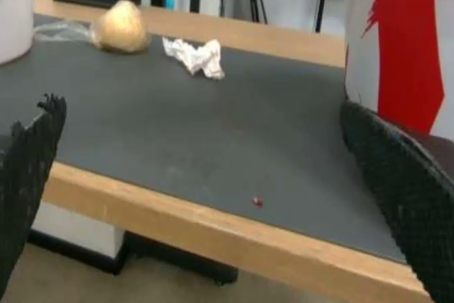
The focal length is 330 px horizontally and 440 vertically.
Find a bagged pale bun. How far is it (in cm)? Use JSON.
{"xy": [119, 31], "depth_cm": 52.1}
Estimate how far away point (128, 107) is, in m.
0.387
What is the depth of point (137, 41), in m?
0.531
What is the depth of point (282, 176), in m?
0.301
